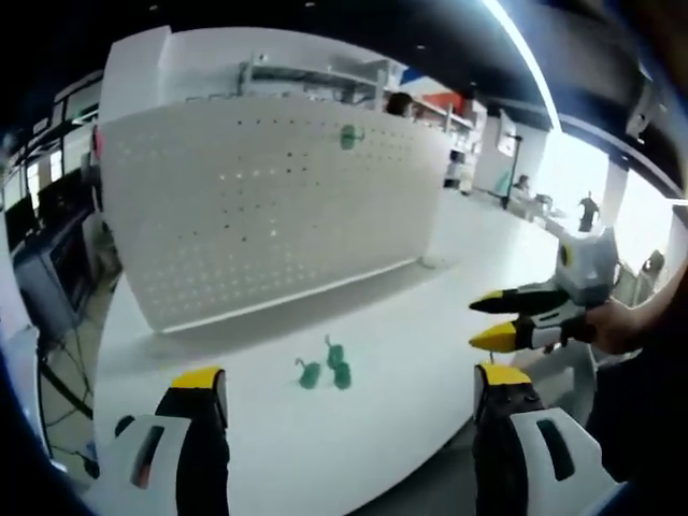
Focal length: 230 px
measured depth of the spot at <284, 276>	41.8 centimeters
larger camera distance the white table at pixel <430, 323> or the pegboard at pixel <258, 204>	The white table
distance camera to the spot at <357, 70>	234.9 centimeters
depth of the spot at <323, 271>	46.6 centimeters
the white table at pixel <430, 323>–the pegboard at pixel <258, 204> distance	38.7 centimeters
